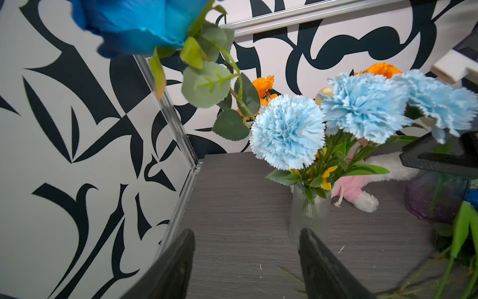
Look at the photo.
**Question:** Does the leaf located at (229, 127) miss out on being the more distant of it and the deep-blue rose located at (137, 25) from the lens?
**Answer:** No

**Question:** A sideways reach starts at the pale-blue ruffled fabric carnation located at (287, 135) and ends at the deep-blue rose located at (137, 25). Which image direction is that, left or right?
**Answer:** Left

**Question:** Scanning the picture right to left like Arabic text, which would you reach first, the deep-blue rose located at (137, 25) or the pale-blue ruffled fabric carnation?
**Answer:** The pale-blue ruffled fabric carnation

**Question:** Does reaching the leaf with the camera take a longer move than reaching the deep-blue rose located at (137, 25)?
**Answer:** Yes

